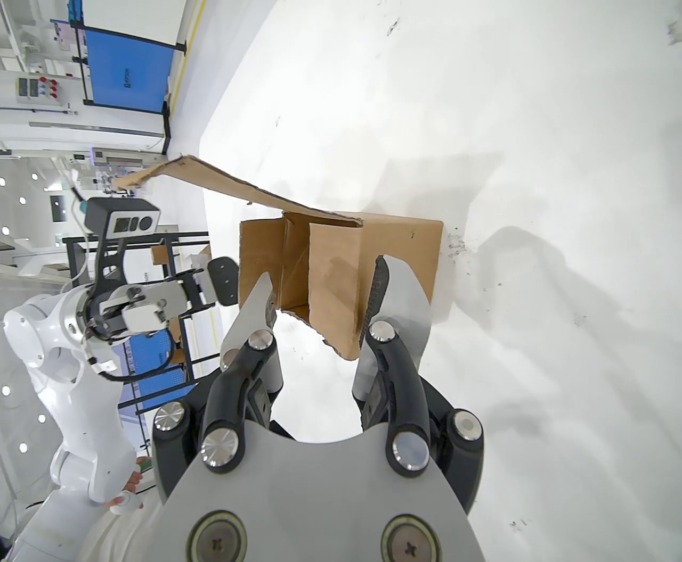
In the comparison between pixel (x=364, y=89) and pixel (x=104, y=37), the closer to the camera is pixel (x=364, y=89).
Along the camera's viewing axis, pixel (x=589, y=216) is four inches out.
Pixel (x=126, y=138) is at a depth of one hundred twenty-eight inches.
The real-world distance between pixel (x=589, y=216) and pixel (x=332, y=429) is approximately thirteen inches.
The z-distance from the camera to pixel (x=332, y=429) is twelve inches.
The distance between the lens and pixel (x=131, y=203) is eleven inches.
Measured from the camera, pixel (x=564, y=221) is five inches away.
